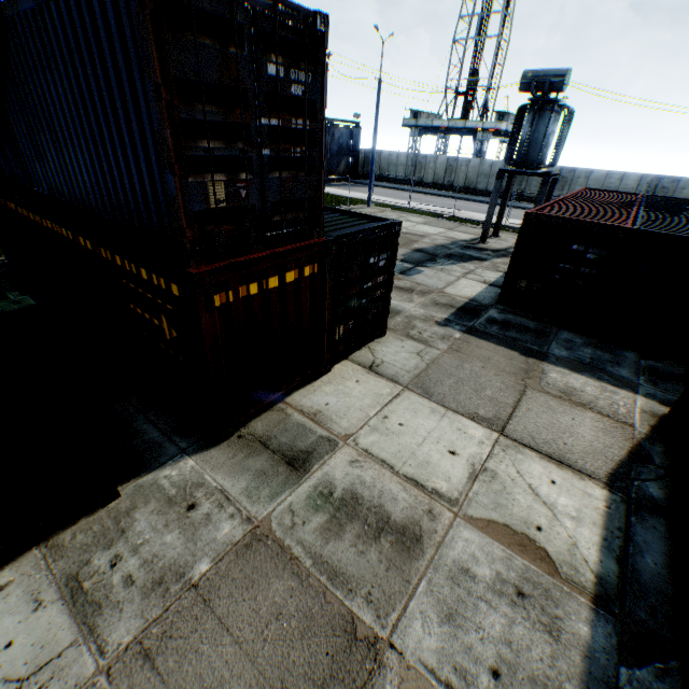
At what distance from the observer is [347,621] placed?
382cm

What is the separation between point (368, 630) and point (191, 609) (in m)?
1.98

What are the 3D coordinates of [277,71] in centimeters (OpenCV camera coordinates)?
(-87, -354, 446)

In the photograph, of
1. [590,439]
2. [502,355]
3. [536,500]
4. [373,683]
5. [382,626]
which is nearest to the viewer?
[373,683]

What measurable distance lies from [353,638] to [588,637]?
2614 mm

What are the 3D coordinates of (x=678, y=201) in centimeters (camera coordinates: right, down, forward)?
(1557, -664, 1605)

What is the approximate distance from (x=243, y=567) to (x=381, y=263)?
249 inches

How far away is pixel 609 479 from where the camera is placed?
18.7 feet

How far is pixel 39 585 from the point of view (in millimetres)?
3945

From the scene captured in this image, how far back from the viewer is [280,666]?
11.4 ft

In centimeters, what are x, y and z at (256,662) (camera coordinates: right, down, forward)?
(-89, 322, 348)

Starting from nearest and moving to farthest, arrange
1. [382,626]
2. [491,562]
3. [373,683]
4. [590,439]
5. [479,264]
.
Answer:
[373,683]
[382,626]
[491,562]
[590,439]
[479,264]

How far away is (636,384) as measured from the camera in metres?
8.11

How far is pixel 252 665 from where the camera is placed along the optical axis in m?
3.46

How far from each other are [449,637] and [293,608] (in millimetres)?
1739

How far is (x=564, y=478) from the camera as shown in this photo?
567cm

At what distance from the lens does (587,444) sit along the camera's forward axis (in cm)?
637

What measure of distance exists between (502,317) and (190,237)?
376 inches

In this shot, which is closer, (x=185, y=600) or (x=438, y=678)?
(x=438, y=678)

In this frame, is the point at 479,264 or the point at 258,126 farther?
the point at 479,264

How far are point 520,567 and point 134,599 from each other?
15.3 feet

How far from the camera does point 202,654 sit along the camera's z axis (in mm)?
3514
